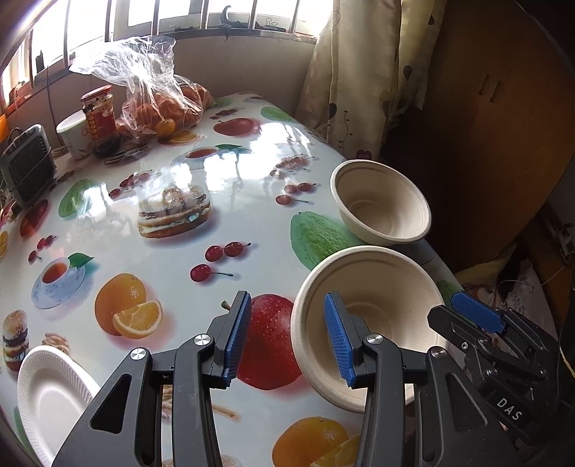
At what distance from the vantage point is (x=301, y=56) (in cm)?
53.9

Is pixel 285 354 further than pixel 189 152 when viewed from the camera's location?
No

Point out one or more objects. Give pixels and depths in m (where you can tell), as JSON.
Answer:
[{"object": "white paper plate", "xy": [50, 395]}, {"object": "red lid", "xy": [97, 92]}, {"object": "desk", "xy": [252, 172], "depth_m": 0.306}, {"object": "white cup", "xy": [74, 133]}, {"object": "brown wooden cupboard", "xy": [503, 108]}, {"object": "small grey heater", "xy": [27, 162]}]

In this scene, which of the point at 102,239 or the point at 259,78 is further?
the point at 259,78

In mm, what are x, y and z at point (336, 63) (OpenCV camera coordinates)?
(122, -428, 395)

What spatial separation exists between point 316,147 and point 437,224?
0.737 m

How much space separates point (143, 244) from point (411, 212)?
1.058 ft

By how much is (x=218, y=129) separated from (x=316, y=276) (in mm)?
370

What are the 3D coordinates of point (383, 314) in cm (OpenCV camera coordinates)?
(9.3, 7.0, 18.9)

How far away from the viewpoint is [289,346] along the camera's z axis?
173mm

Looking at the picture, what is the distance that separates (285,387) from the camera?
0.490ft

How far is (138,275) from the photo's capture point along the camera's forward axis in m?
0.184

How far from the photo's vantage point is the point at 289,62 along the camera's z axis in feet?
1.785

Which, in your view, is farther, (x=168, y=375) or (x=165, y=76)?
(x=165, y=76)

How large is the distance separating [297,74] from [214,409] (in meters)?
0.836

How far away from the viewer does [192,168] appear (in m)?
0.295

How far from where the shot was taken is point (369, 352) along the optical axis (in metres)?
0.070

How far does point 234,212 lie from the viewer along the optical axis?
0.835 ft
